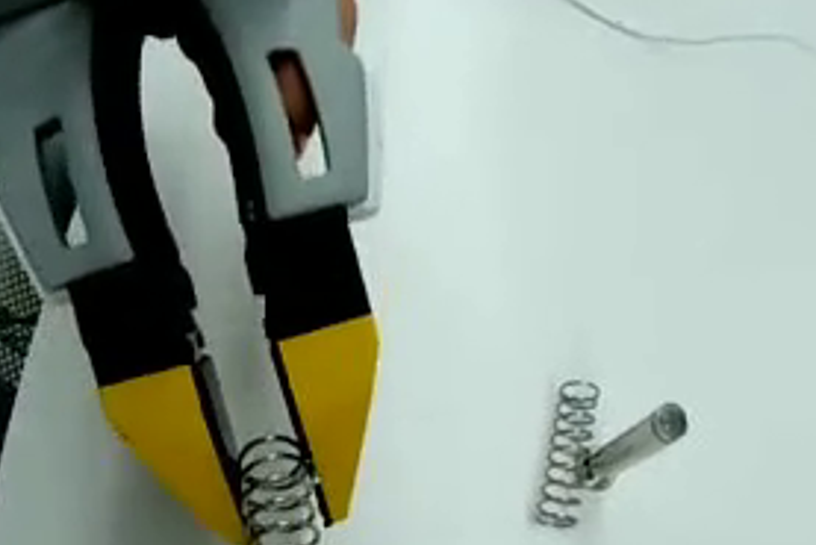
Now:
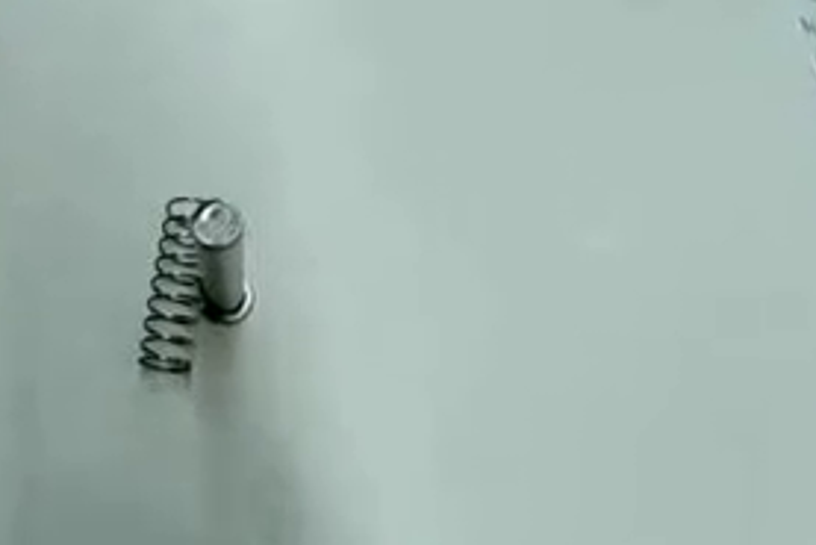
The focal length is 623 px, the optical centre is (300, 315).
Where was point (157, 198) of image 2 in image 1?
[548, 376]
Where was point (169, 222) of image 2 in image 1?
[563, 402]
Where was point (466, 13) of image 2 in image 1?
[756, 239]
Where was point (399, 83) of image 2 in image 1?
[716, 300]
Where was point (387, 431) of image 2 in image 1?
out of view
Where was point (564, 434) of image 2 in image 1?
out of view
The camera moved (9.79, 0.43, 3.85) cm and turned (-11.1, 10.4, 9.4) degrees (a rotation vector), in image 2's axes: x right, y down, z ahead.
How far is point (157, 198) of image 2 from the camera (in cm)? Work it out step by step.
In image 1: (548, 376)
Lens distortion: too large to triangulate
Estimated depth ≈ 19.6 cm
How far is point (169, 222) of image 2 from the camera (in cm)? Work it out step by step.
In image 1: (563, 402)
Lens distortion: too large to triangulate
Estimated depth ≈ 19.2 cm
